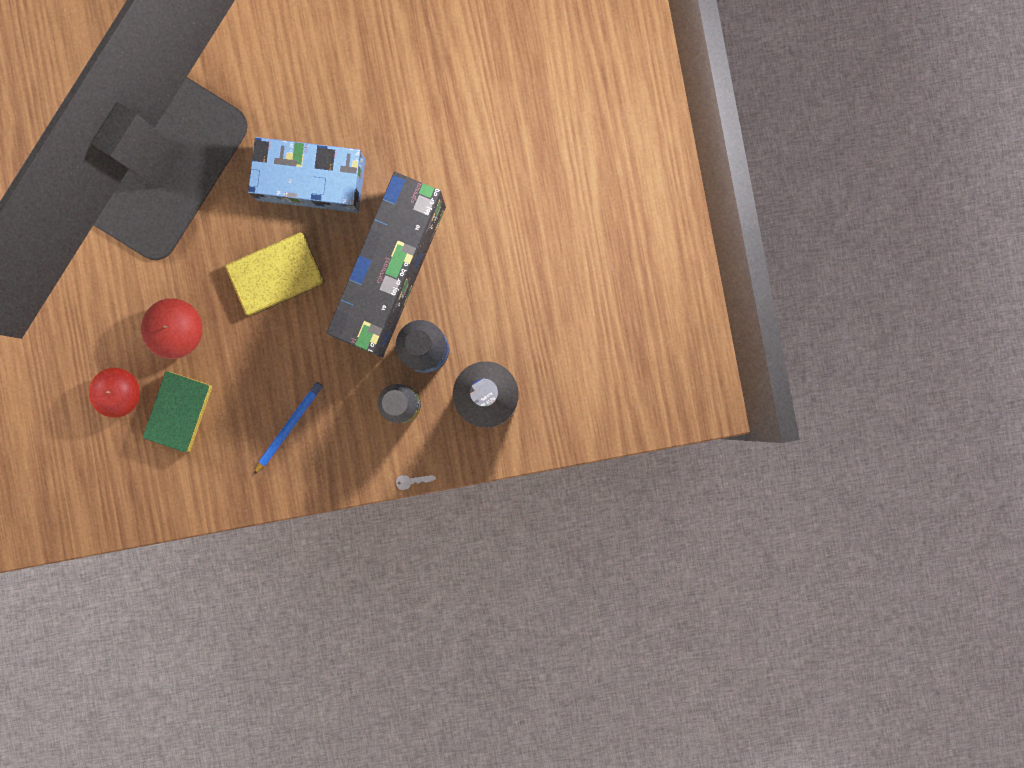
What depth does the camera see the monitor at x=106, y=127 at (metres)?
1.96

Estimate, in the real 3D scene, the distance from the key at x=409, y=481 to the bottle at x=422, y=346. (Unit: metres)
0.24

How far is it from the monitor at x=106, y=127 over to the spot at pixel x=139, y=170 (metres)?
0.14

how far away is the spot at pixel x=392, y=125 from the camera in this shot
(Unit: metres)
2.24

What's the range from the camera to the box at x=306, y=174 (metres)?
2.16

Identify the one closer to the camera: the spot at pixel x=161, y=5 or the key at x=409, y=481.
spot at pixel x=161, y=5

